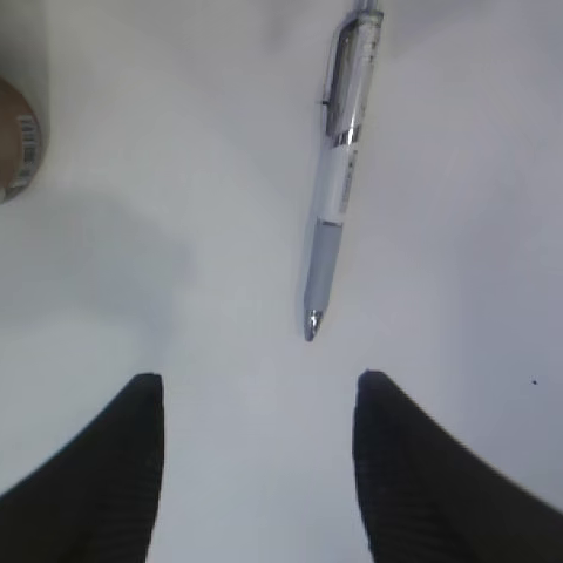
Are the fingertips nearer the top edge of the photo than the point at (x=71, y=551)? Yes
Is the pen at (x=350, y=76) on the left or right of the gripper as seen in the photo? Right
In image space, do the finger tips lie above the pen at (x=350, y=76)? No
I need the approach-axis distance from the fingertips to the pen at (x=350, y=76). ~141 millimetres
